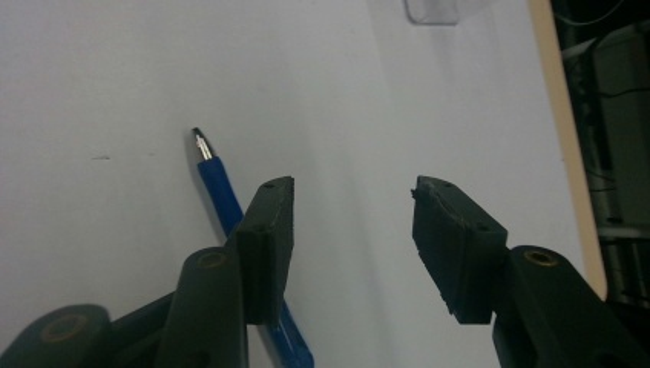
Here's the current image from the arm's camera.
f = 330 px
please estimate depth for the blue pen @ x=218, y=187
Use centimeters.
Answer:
Estimated at 15.6 centimeters.
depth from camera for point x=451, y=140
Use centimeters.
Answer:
The camera is 25.3 centimeters from point x=451, y=140.
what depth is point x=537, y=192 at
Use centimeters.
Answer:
Approximately 30.5 centimeters.
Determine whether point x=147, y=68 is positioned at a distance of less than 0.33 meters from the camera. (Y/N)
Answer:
Y
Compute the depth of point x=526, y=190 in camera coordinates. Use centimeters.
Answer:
29.7 centimeters, roughly.
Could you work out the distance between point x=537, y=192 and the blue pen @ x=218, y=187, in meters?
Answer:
0.287 meters or so.
